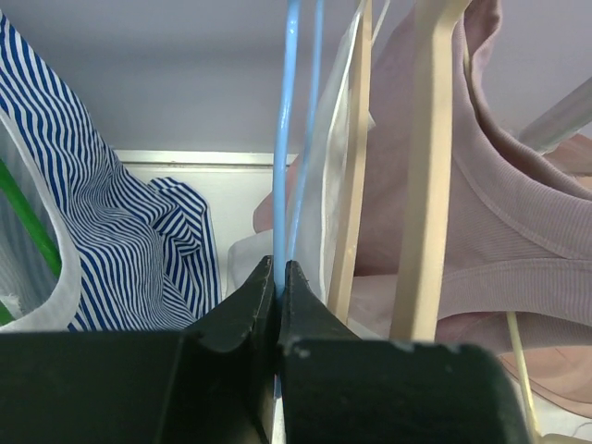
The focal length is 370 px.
Are the camera and the pink garment at column 518, row 213 more than 7.5 centimetres apart? Answer in JSON. Answer: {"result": true}
Judge whether the blue-and-white striped garment at column 102, row 240 lies more than 10 centimetres away from the camera. Answer in JSON. Answer: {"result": true}
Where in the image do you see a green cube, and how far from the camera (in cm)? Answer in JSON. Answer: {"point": null, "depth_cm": null}
